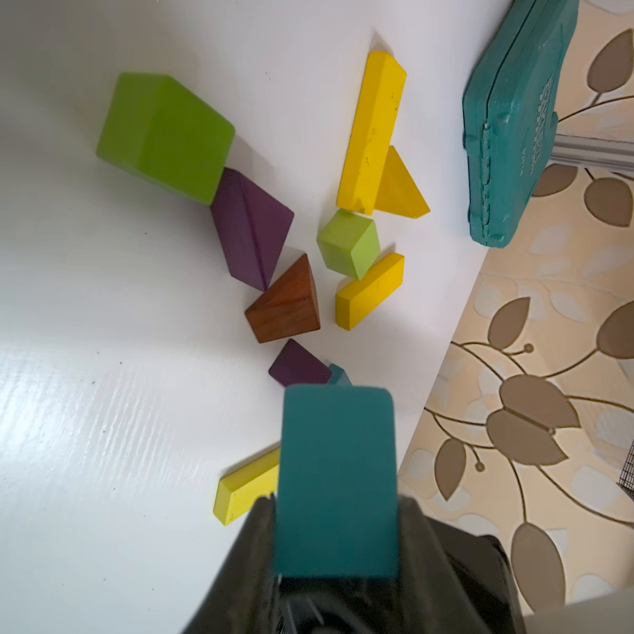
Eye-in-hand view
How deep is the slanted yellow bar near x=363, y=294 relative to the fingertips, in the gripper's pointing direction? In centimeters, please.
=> Estimated 20.9 centimeters.
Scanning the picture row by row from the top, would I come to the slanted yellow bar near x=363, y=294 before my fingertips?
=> Yes.
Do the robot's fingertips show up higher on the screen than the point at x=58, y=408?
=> No.
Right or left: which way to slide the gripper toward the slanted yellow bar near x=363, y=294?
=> Hmm, right.
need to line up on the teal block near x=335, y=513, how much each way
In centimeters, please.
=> 0.0 centimeters to the left and 1.3 centimeters up should do it.
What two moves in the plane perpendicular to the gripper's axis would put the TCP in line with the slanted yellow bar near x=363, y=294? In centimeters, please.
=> The in-plane displacement from the gripper axis to the slanted yellow bar near x=363, y=294 amounts to 2.3 centimeters to the right and 3.0 centimeters down.
